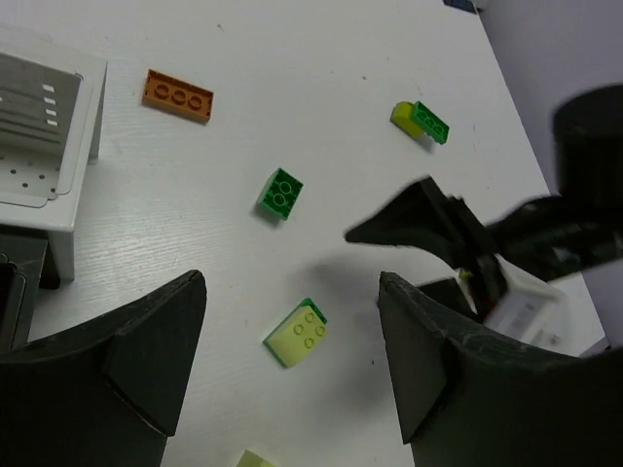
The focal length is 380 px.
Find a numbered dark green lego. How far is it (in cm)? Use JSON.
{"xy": [282, 190], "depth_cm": 39.6}
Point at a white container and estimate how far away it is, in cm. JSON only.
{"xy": [51, 83], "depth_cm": 21.4}
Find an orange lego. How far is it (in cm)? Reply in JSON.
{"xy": [167, 92], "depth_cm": 36.6}
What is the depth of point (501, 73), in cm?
75.0
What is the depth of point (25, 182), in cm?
27.5
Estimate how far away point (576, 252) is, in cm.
25.7
